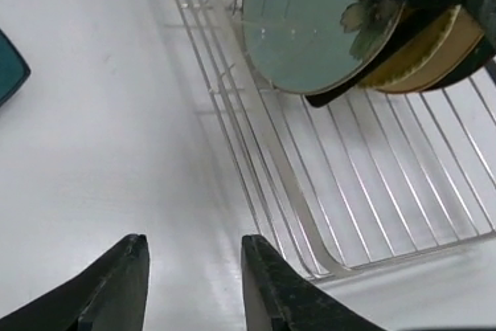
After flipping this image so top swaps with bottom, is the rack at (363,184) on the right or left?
right
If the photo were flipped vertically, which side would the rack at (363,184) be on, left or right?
right
